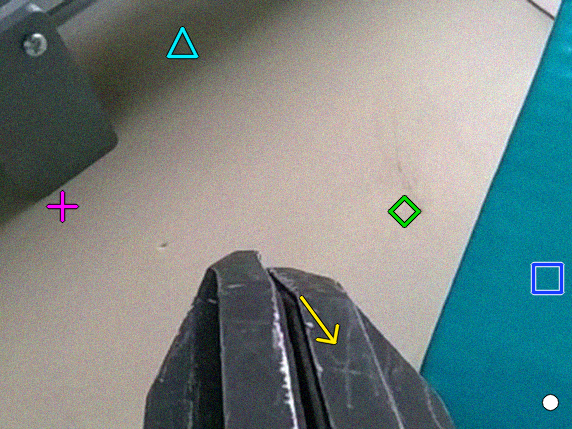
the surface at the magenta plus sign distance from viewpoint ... 20 cm
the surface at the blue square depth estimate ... 11 cm
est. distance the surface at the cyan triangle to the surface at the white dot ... 17 cm
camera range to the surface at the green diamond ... 18 cm
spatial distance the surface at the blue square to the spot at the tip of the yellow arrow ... 5 cm
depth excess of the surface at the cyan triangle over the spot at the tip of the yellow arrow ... 16 cm
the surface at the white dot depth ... 10 cm
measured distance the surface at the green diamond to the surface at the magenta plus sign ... 10 cm
